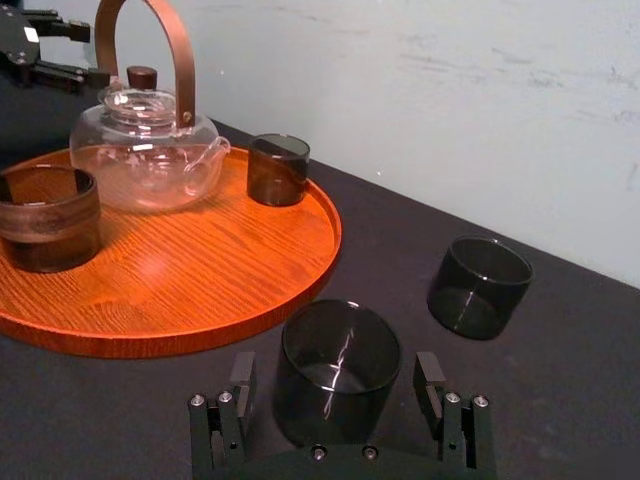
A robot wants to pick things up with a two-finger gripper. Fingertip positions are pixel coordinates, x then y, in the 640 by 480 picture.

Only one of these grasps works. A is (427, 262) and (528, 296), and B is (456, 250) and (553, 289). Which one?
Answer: A

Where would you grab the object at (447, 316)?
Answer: [[428, 262], [531, 310]]

